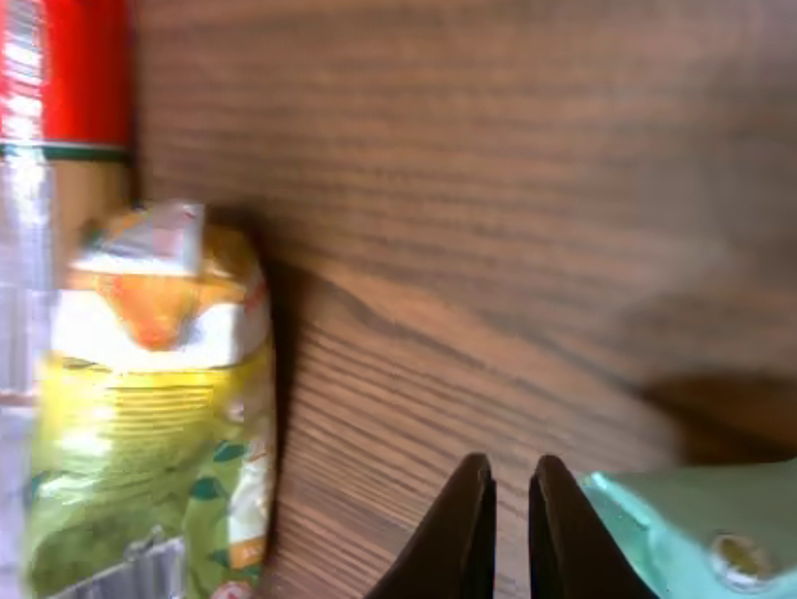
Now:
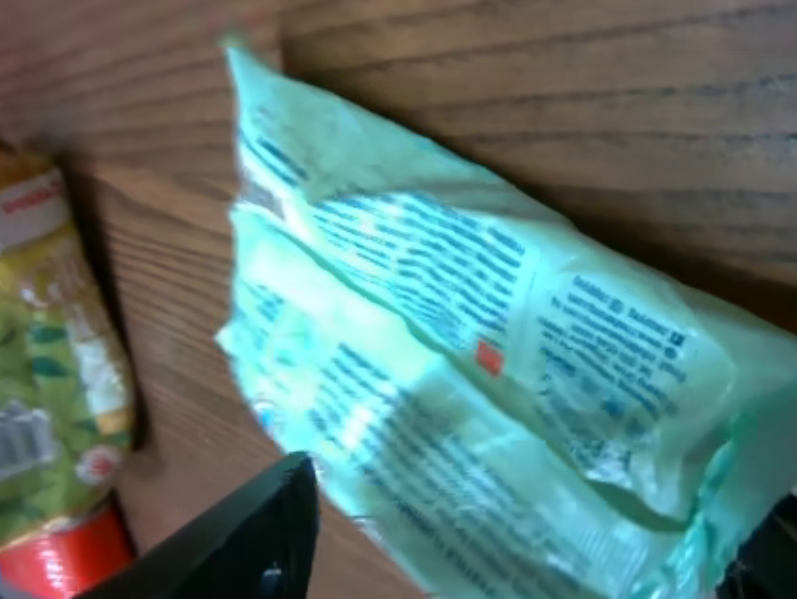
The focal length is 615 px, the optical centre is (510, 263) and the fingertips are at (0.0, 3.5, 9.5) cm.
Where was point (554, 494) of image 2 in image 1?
out of view
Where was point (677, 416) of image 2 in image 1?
out of view
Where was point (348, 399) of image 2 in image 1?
out of view
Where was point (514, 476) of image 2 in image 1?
out of view
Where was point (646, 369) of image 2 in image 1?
out of view
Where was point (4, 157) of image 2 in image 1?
[236, 243]
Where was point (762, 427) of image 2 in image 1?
out of view
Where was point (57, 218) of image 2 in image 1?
[267, 316]
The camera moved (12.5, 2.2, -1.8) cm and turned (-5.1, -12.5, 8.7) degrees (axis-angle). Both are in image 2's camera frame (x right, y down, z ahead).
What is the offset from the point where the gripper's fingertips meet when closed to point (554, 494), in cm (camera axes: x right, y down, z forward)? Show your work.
Match in image 1: out of view, so can't triangulate
Depth by eye: about 9.5 cm
Right of the camera = (x - centre x) * depth / focal length = (554 - 510) * 9.5 / 615 = 0.7 cm
Down from the camera = (y - centre y) * depth / focal length = (494 - 263) * 9.5 / 615 = 3.6 cm
From the fingertips = (right, down, depth) - fingertips = (0.7, 3.6, 9.5) - (0.0, 3.5, 9.5) = (0.7, 0.1, 0.0) cm
Between the fingers? yes
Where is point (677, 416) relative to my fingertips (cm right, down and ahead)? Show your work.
Match in image 1: out of view, so can't triangulate
Depth by eye: about 8.3 cm
Right of the camera = (x - centre x) * depth / focal length = (677 - 510) * 8.3 / 615 = 2.3 cm
Down from the camera = (y - centre y) * depth / focal length = (416 - 263) * 8.3 / 615 = 2.1 cm
From the fingertips = (right, down, depth) - fingertips = (2.3, 2.1, 8.3) - (0.0, 3.5, 9.5) = (2.3, -1.4, -1.2) cm
Between the fingers? maybe
